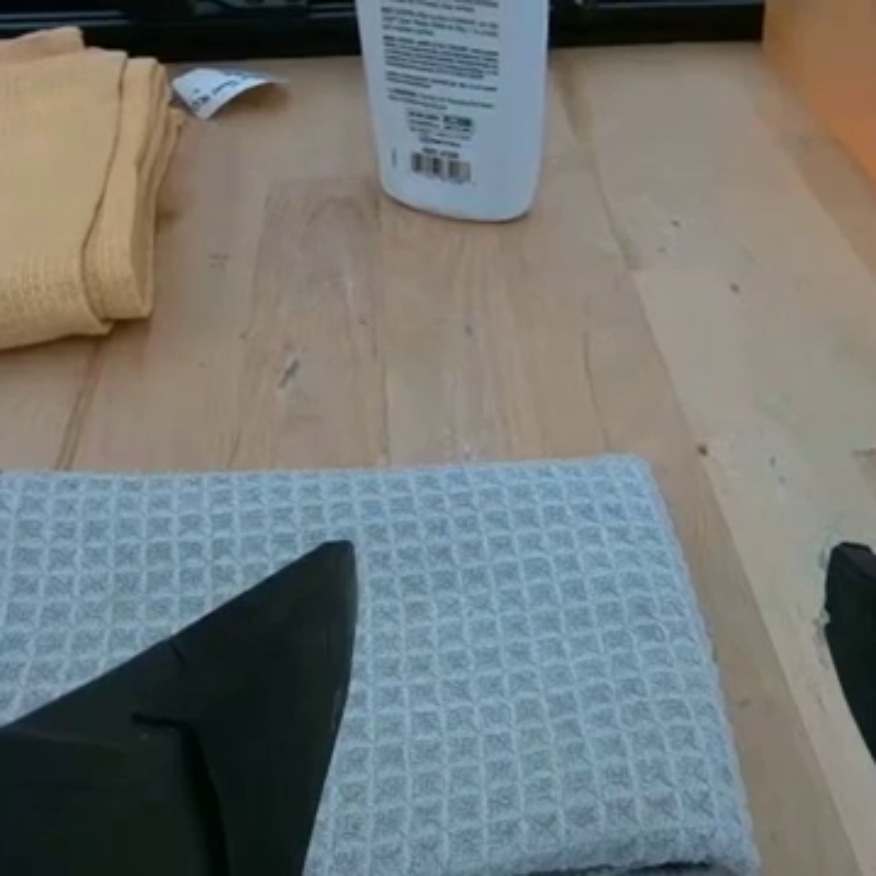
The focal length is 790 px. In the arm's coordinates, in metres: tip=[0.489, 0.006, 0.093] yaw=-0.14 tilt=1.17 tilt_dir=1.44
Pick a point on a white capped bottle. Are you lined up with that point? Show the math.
White capped bottle: pixel (448, 103)
Going straight down, the gripper lands at: (582, 776)
Error right in the image ≈ -0.039 m
Error up in the image ≈ 0.230 m
Image right, in the arm's axes = (cos(yaw), sin(yaw)) = (cos(-0.14), sin(-0.14)) = (0.990, -0.140)
Image up, in the arm's axes = (-sin(yaw), cos(yaw)) = (0.140, 0.990)
Move = error right * image right + error up * image up = -0.039 * (0.990, -0.140) + 0.230 * (0.140, 0.990) = (-0.006, 0.233) m
Goal = tip + move = (0.489, 0.006) + (-0.006, 0.233) = (0.483, 0.239) m
Distance to move = sqrt((-0.006)^2 + 0.233^2) = 0.233 m
Lined up (within 0.02 m)? 0.233 >= 0.02, so no
